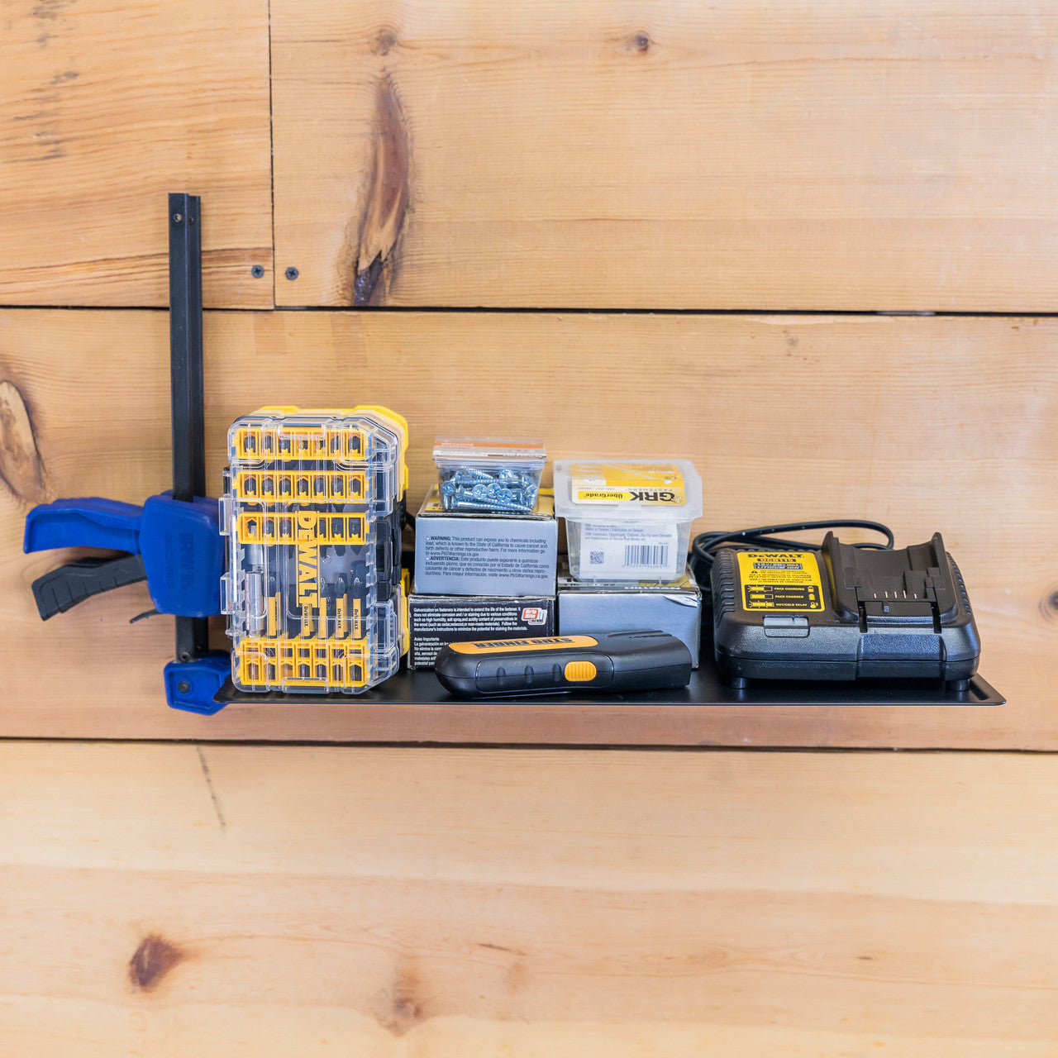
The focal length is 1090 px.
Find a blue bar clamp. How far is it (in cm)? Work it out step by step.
Location: (167, 516)
Edge pixels: (172, 706), (184, 193)
Size in the image = √((184 - 172)² + (706 - 193)²) = 513 px
Real size ≈ 31.2 cm
Depth = focal length × real size / size in the image = 1090 × 31.2 / 513 = 66.3 cm
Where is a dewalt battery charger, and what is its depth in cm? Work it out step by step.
Location: (842, 615)
Edge pixels: (713, 608), (971, 619)
Size in the image = √((971 - 713)² + (619 - 608)²) = 258 px
Real size ≈ 14.4 cm
Depth = focal length × real size / size in the image = 1090 × 14.4 / 258 = 60.8 cm
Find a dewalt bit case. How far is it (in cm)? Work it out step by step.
Location: (316, 549)
Edge pixels: (311, 691), (317, 412)
Size in the image = √((317 - 311)² + (691 - 412)²) = 279 px
Real size ≈ 15.7 cm
Depth = focal length × real size / size in the image = 1090 × 15.7 / 279 = 61.3 cm
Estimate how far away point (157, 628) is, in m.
0.731
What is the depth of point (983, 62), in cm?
67.9
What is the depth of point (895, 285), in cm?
69.4
